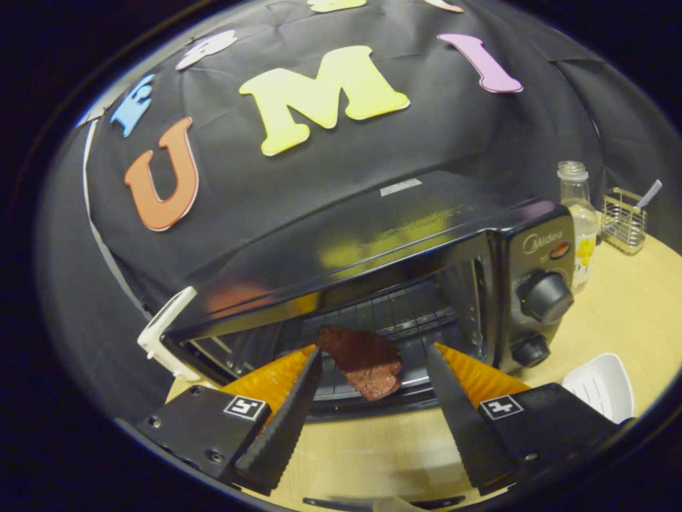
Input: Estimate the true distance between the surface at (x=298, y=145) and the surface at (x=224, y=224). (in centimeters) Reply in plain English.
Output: Measured point to point, the surface at (x=298, y=145) and the surface at (x=224, y=224) are 28.2 cm apart.
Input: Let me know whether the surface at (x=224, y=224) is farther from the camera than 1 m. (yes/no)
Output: no
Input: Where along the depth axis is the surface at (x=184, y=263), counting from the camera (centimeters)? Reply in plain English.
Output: From the lens, the surface at (x=184, y=263) is about 56.8 cm away.
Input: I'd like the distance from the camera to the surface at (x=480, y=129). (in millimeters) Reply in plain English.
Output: From the viewpoint of this photo, the surface at (x=480, y=129) is 386 mm away.
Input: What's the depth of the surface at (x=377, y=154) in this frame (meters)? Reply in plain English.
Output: Measured from the camera, the surface at (x=377, y=154) is 0.447 m away.
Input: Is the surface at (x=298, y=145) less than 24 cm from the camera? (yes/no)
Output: no
